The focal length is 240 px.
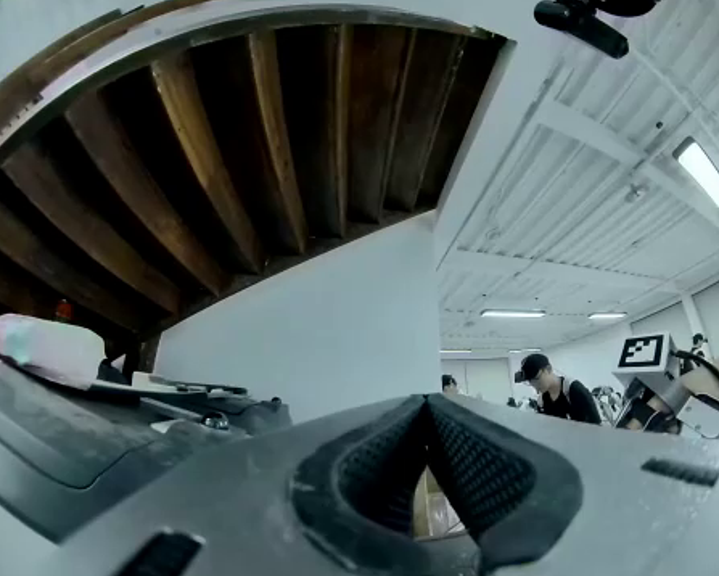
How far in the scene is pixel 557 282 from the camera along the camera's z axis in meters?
2.682

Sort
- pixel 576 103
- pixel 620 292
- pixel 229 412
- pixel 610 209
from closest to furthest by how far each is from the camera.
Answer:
pixel 229 412, pixel 576 103, pixel 610 209, pixel 620 292

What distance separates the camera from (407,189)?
60.46 inches

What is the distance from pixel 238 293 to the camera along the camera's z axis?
150.2 cm

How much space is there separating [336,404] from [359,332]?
442 mm

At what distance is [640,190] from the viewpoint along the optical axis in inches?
33.80

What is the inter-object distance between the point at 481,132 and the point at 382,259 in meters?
1.007

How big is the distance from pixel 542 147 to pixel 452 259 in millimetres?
1526

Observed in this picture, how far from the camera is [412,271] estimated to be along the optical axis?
1661 millimetres

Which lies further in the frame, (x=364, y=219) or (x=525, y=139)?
(x=364, y=219)

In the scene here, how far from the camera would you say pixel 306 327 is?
1.479 metres

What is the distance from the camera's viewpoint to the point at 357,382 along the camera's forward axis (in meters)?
1.400

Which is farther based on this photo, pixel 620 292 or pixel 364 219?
pixel 620 292

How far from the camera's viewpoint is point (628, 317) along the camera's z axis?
318.7 centimetres

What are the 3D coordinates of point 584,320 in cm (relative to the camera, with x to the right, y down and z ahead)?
(430.4, 72.4, 343.9)

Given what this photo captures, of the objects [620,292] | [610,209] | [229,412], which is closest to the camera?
[229,412]

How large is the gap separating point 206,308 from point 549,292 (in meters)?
4.051

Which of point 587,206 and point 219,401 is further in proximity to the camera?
point 587,206

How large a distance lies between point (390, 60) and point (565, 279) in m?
3.225

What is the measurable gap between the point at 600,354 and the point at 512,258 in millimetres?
4125

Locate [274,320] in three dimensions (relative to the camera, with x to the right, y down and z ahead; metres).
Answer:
(-0.512, 0.196, 1.476)

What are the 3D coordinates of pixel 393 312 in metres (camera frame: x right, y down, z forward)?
(0.213, 0.162, 1.556)

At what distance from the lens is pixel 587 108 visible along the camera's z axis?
33.12 inches
